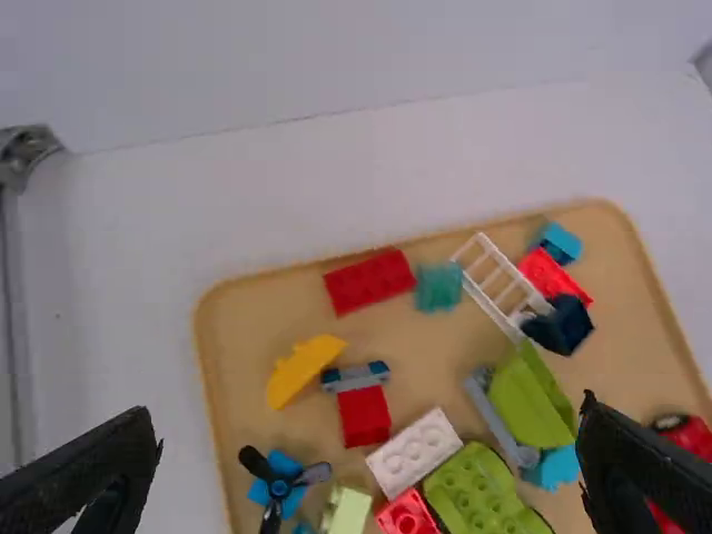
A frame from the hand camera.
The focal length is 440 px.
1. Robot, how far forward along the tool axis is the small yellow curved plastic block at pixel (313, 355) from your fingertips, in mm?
~167mm
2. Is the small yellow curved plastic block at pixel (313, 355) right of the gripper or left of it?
Left
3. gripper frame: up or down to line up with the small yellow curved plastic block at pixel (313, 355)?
Down
